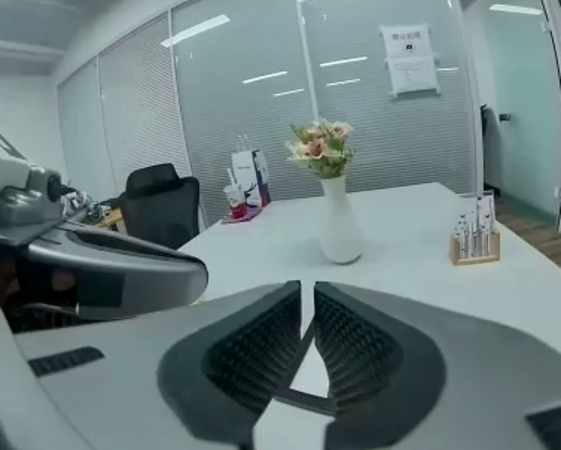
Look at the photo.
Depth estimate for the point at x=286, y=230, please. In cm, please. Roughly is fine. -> 79 centimeters
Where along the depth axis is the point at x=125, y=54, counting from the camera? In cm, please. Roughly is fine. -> 163 centimeters
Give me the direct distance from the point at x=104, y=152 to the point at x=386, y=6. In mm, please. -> 3040 millimeters
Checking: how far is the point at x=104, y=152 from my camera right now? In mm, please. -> 2156 millimeters
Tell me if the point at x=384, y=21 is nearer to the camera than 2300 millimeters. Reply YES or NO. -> YES
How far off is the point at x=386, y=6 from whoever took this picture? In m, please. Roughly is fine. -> 0.94 meters
